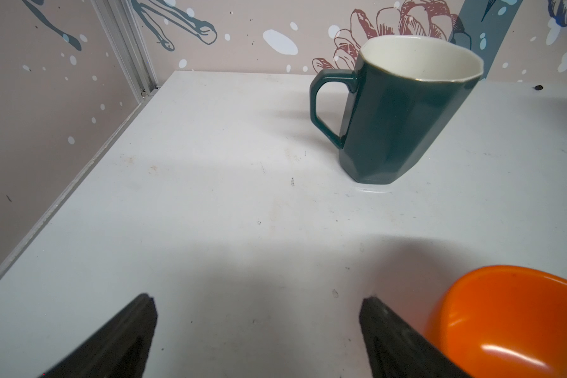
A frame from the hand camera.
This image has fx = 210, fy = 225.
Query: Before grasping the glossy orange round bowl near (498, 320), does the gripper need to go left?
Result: No.
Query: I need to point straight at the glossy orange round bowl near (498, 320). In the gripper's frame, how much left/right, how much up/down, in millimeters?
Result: right 136, down 31
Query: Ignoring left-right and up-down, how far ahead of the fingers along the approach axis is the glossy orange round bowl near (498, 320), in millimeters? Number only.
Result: 13
